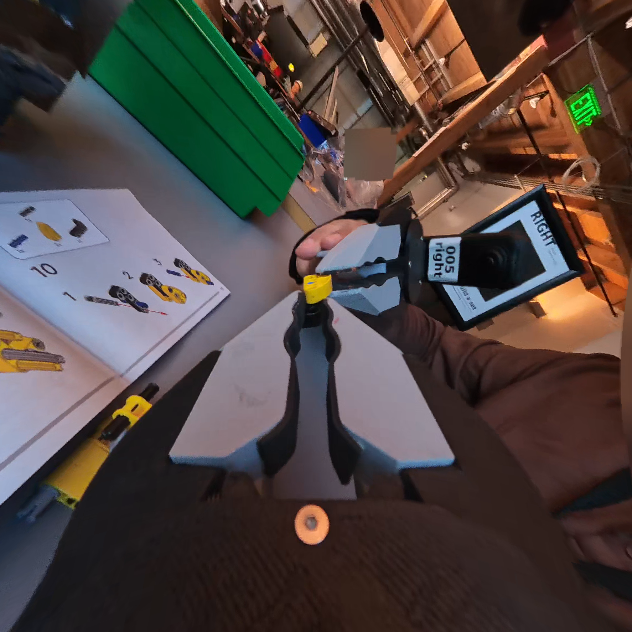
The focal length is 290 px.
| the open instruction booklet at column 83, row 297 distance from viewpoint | 13 cm |
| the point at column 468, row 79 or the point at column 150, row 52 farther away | the point at column 468, row 79 |
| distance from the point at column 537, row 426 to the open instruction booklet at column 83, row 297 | 40 cm |
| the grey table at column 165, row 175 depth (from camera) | 27 cm |
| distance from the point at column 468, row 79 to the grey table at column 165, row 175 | 611 cm |
